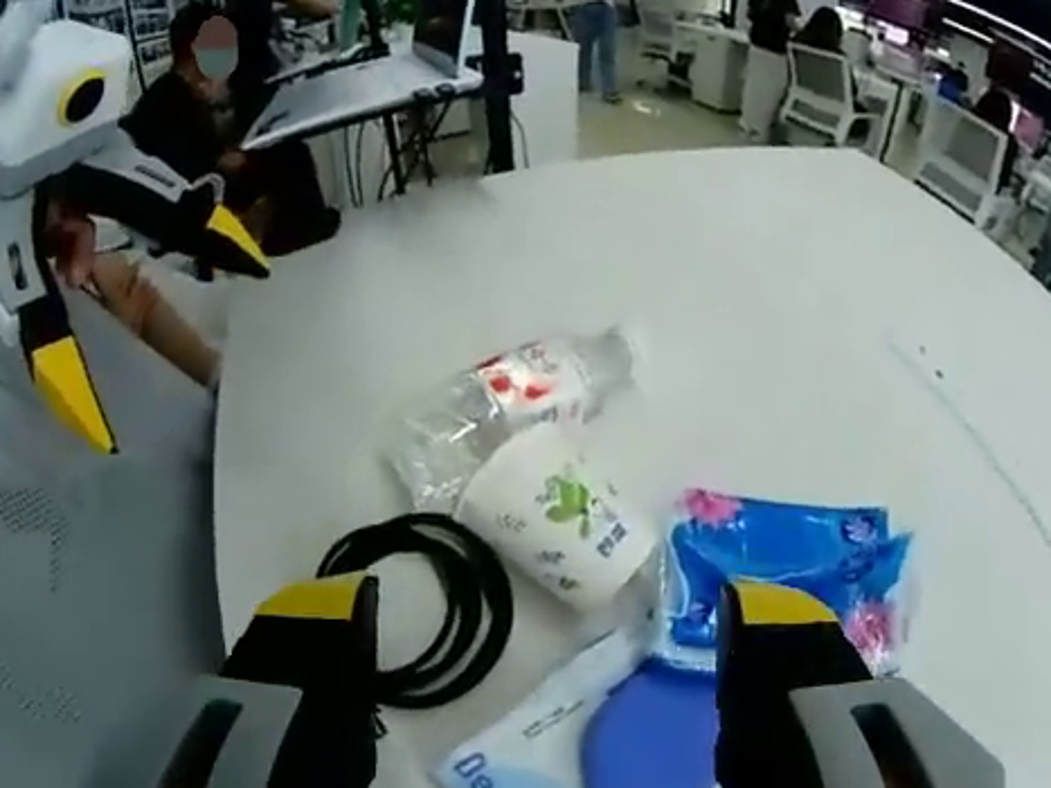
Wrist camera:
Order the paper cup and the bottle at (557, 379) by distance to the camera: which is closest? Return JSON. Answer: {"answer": "paper cup"}
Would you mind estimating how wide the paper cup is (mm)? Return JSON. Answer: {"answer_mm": 81}
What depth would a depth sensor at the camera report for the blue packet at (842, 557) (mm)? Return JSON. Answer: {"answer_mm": 181}
